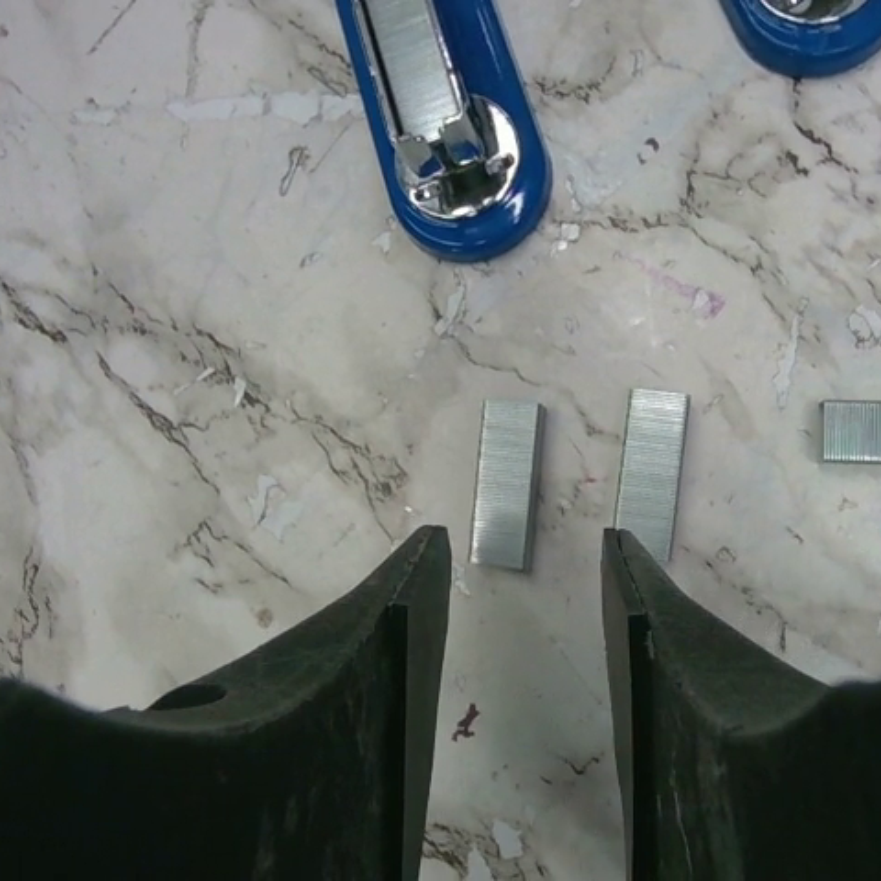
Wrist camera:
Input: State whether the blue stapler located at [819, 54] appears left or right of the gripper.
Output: right
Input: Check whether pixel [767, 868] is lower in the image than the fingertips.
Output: yes
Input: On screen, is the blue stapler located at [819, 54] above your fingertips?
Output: yes
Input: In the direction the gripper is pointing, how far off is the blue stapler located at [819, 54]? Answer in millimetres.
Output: 88 millimetres
